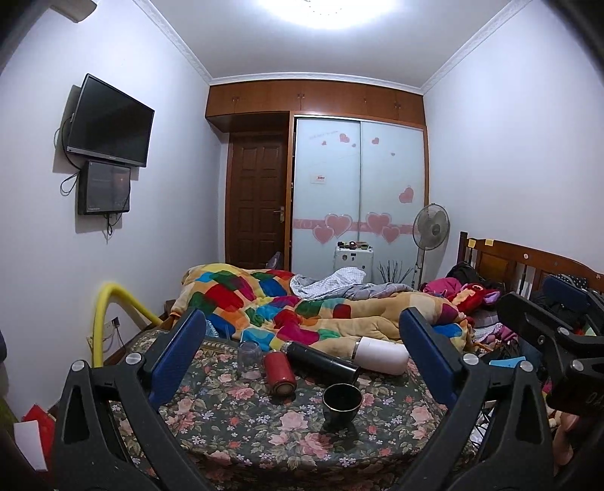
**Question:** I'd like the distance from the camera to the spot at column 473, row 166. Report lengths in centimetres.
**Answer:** 142.6 cm

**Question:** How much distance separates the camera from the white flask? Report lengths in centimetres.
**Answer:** 49.4 cm

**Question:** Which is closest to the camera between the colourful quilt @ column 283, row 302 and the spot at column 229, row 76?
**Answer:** The colourful quilt @ column 283, row 302

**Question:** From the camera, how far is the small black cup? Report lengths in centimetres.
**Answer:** 37.1 cm

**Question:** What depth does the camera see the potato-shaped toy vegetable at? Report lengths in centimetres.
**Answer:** Not in view

